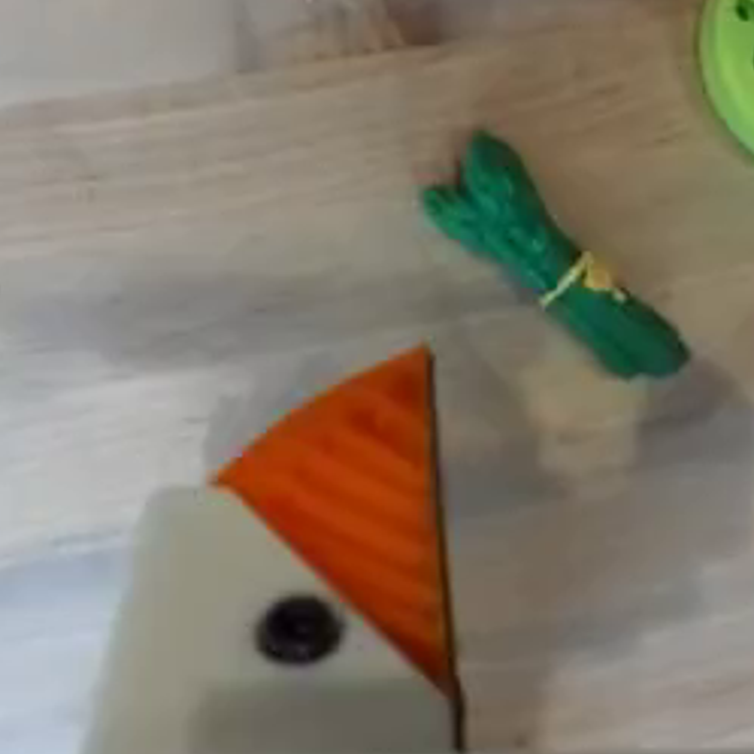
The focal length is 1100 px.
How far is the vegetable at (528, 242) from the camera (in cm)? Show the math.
Real size: about 10.1 cm
Endpoints: (454, 168), (664, 378)
Size in the image = sqrt((664 - 454)^2 + (378 - 168)^2) = 297 px
Distance = focal length * real size / size in the image = 1100 * 10.1 / 297 = 37.4 cm
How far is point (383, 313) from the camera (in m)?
0.38
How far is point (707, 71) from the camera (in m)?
0.40
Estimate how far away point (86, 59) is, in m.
0.37
